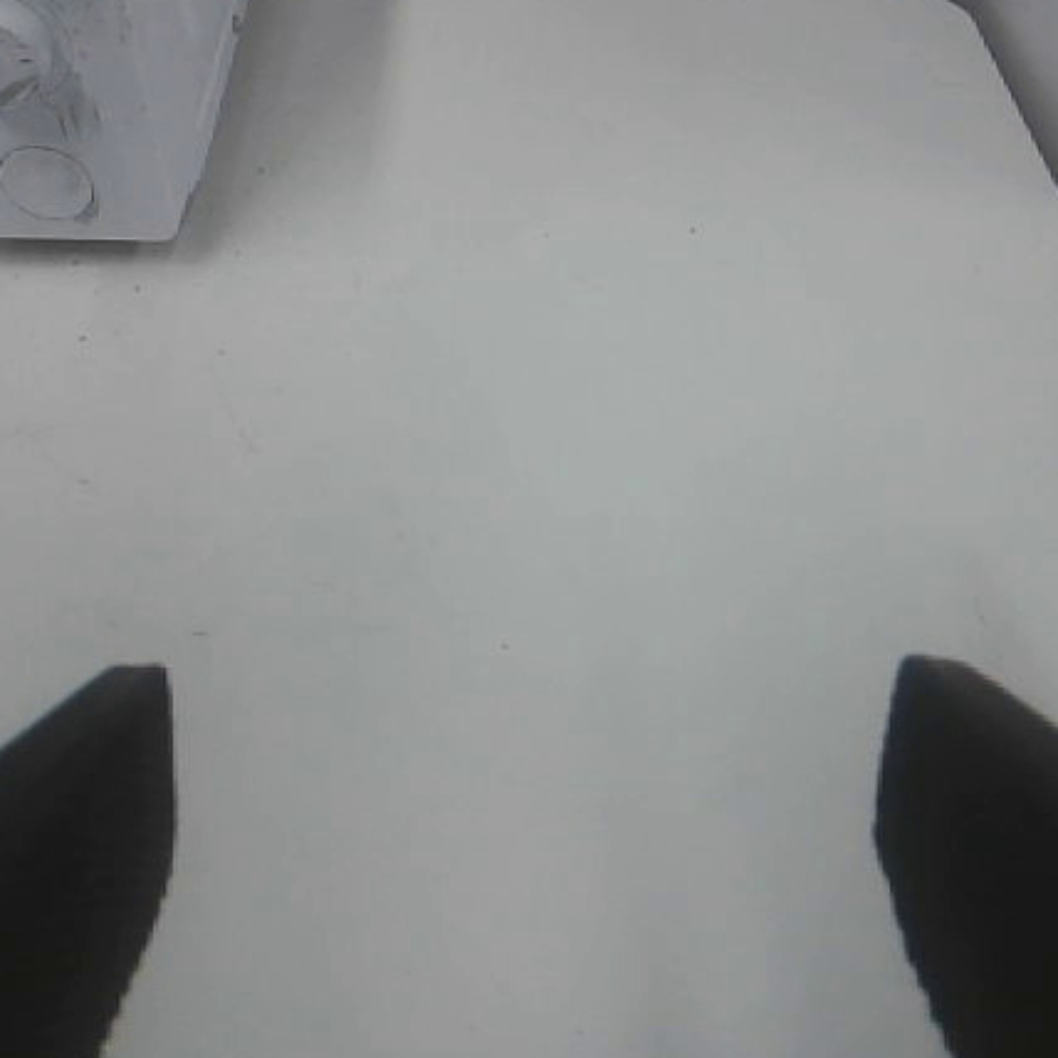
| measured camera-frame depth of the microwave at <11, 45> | 42.8 cm. |
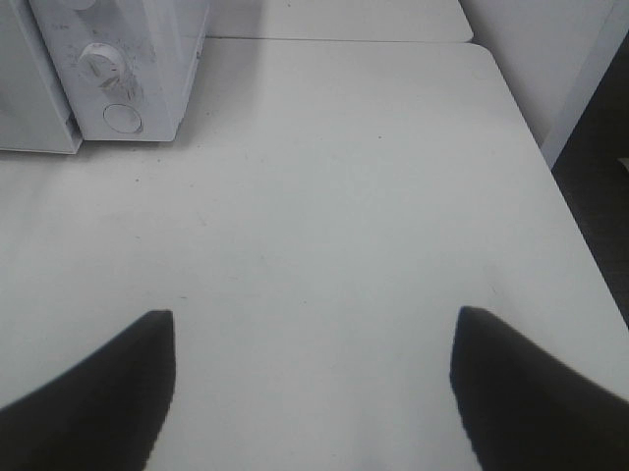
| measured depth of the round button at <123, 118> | 48.9 cm. |
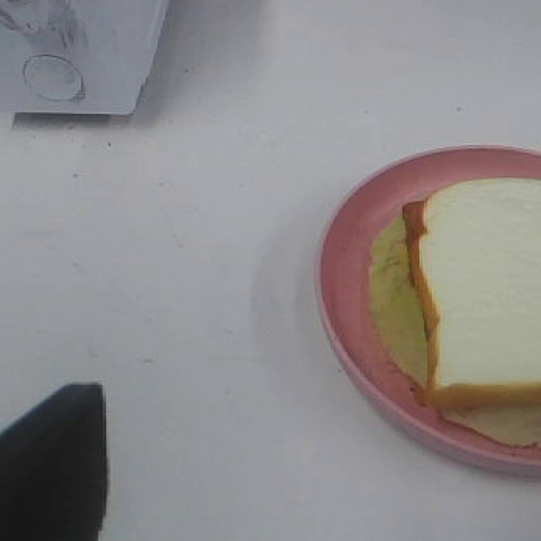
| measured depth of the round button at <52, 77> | 49.3 cm. |
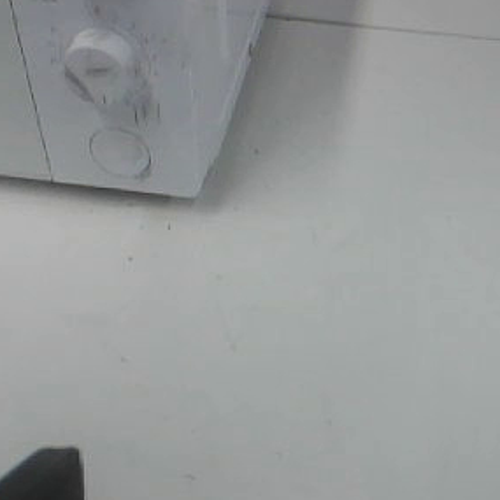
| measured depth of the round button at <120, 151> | 52.0 cm. |
